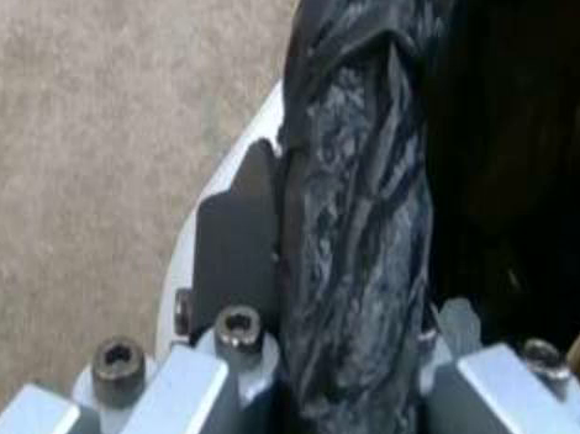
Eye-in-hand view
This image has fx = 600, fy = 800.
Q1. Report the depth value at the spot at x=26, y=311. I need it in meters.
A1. ~0.419 meters

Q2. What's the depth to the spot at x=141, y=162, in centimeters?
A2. ~50.2 centimeters

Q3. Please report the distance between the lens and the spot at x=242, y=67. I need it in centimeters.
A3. ~58.5 centimeters

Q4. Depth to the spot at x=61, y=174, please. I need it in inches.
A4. ~18.7 inches

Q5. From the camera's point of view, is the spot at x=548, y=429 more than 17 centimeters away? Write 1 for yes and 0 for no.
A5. 0

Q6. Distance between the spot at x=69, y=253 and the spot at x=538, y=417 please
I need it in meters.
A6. ~0.418 meters

